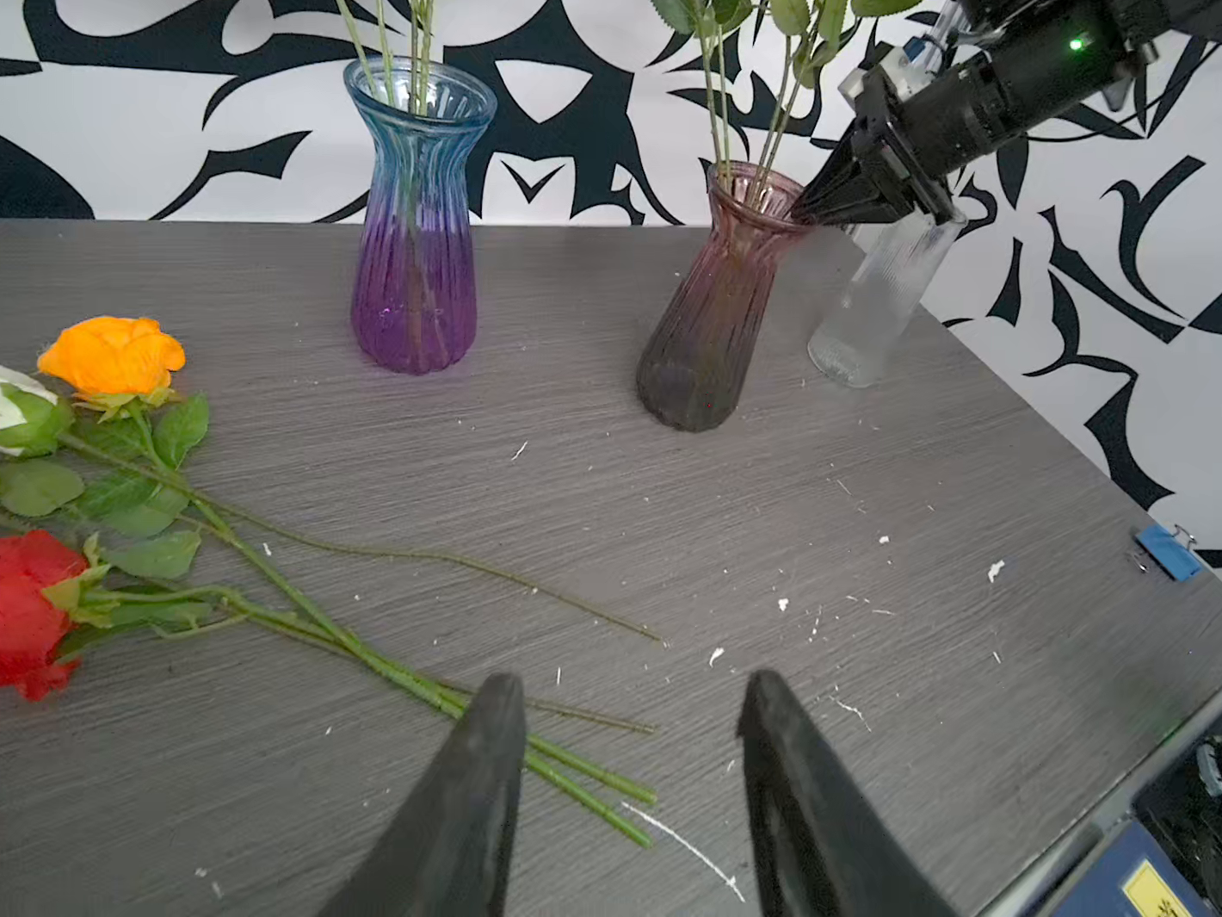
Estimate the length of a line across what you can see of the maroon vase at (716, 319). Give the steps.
Real size ≈ 23.0 cm
Edge pixels: (676, 428), (772, 172)
Size in the image = √((772 − 676)² + (428 − 172)²) = 273 px
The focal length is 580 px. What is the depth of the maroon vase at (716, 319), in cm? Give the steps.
Distance from the camera = focal length × real size / size in the image = 580 × 23.0 / 273 = 48.9 cm
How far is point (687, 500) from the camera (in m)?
0.501
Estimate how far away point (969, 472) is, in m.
0.632
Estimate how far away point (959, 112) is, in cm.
36.6
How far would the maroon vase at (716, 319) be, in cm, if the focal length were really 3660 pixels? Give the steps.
Distance from the camera = focal length × real size / size in the image = 3660 × 23.0 / 273 = 308.4 cm
